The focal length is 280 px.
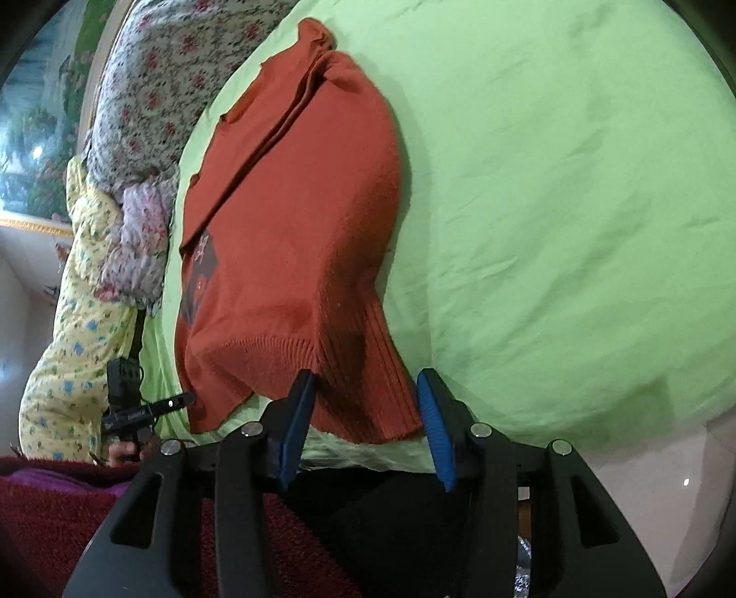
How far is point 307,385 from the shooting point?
0.11 m

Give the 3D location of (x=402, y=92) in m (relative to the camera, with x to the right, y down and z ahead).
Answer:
(0.024, -0.137, 0.146)

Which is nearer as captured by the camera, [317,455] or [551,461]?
[551,461]

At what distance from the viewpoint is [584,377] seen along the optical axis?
0.08 m

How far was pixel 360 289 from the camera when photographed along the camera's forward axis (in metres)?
0.14

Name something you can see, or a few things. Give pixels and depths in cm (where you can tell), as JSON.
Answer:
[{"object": "green sheet", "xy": [574, 192], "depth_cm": 7.8}, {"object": "floral pillow", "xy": [152, 92]}]

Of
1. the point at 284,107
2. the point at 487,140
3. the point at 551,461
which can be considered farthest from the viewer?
the point at 284,107

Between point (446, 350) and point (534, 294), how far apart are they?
0.04m

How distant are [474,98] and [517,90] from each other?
2.5cm

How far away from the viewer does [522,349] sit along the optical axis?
92 mm

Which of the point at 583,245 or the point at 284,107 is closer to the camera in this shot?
the point at 583,245

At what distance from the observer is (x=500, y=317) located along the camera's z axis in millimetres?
98

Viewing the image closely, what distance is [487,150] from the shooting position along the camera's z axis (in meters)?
0.10

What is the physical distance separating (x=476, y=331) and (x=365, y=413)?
6.9 centimetres

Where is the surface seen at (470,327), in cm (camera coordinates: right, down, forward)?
(4.2, 1.0, 10.8)

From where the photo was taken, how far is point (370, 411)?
13.3 cm

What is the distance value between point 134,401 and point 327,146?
35.9 centimetres

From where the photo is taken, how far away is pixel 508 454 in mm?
60
